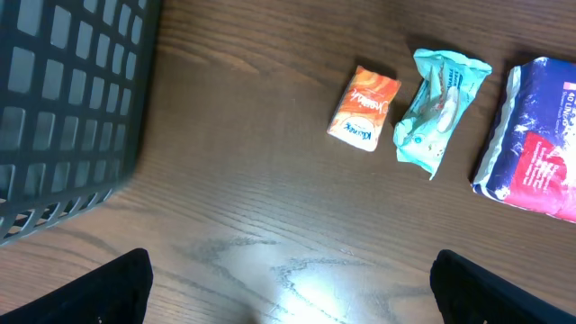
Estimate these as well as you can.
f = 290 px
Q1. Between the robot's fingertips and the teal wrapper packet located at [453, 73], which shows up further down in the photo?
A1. The robot's fingertips.

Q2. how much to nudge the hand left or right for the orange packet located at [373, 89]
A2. Right: 0.080 meters.

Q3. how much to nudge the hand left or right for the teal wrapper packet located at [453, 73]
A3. Right: 0.152 meters.

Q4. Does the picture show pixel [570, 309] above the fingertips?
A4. No.

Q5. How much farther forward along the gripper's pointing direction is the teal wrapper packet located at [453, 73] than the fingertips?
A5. 0.210 meters.

